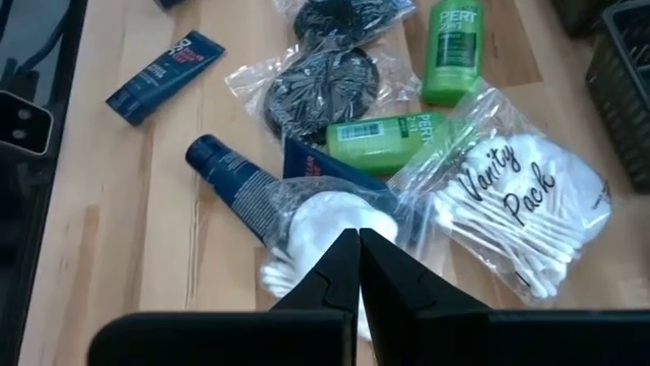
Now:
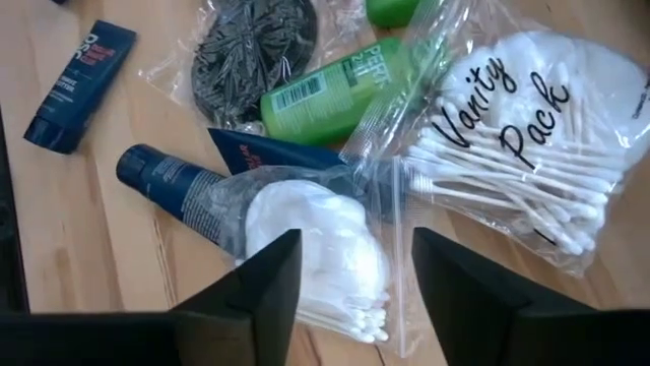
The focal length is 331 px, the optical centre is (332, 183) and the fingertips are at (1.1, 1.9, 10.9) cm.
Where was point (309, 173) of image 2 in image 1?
[362, 189]
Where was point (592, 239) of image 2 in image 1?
[555, 288]
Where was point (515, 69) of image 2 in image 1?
[521, 157]
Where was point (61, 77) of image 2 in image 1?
[152, 64]
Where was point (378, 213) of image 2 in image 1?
[408, 232]
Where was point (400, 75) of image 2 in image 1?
[441, 139]
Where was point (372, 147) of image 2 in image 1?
[411, 184]
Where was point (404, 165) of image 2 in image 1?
[433, 202]
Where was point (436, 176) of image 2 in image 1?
[453, 217]
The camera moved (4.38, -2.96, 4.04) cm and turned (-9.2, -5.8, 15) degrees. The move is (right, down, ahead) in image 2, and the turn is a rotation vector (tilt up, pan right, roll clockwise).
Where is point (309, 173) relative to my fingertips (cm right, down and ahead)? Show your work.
Match in image 1: (362, 189)
Lens distortion: small
Without the rotation = (362, 189) rotated by (9.2, 5.8, -15) degrees = (390, 123)
Shift in x = 390 - 309 = 81 px
Pixels from centre = 390 - 332 = 58 px
Depth = (focal length * move right - pixels from centre * move ahead) / shift = (331 * 4.38 - 58 * 4.04) / 81 = (1449.78 - 234.32) / 81 = 1215.46 / 81 = 15.0 cm
Right of the camera = (x - centre x) * depth / focal length = (309 - 332) * 15.0 / 331 = -1.0 cm
Down from the camera = (y - centre y) * depth / focal length = (173 - 183) * 15.0 / 331 = -0.5 cm
Offset = (right, down, depth) - fingertips = (-1.0, -0.5, 15.0) - (1.1, 1.9, 10.9) = (-2.1, -2.4, 4.1) cm
Between the fingers? no
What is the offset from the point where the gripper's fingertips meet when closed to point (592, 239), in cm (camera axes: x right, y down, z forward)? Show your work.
Match in image 1: (555, 288)
Lens distortion: small
Without the rotation = (555, 288) rotated by (9.2, 5.8, -15) degrees = (615, 170)
Shift in y = 170 - 239 = -69 px
Pixels from centre = 170 - 183 = -13 px
Depth = (focal length * move down - pixels from centre * move ahead) / shift = (331 * (-2.96) - (-13) * 4.04) / (-69) = (-979.76 - (-52.52)) / (-69) = -927.24 / (-69) = 13.4 cm
Right of the camera ~ 10.7 cm
Down from the camera ~ 2.3 cm
Offset = (right, down, depth) - fingertips = (10.7, 2.3, 13.4) - (1.1, 1.9, 10.9) = (9.6, 0.4, 2.5) cm
Between the fingers? no
